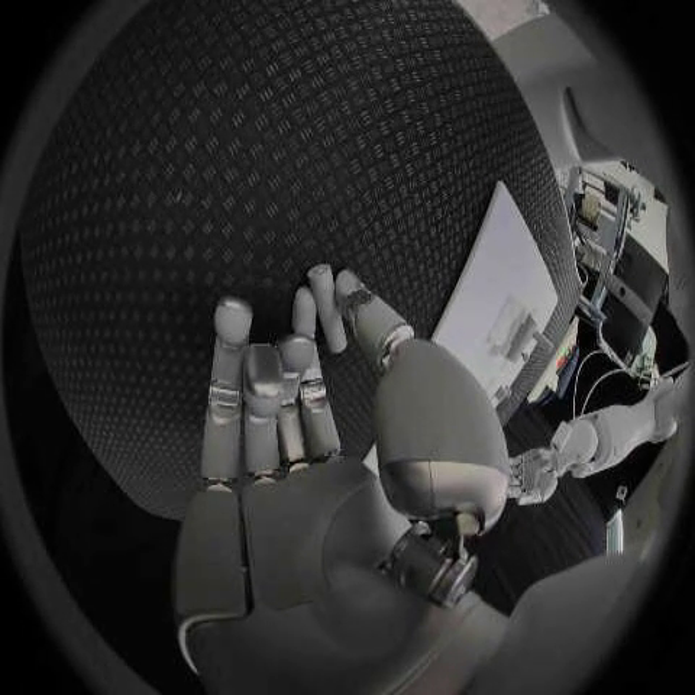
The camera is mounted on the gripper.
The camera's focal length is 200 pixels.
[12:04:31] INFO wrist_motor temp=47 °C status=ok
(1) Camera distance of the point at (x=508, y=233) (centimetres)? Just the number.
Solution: 14
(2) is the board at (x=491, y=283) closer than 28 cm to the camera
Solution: Yes
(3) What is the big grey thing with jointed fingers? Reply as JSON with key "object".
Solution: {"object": "robot hand"}
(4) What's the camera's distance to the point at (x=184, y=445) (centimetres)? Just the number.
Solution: 15
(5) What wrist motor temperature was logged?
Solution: The logged wrist motor temperature was 47 °C.
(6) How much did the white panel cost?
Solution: The photo can't show what the white panel cost.
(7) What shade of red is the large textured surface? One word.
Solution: Black
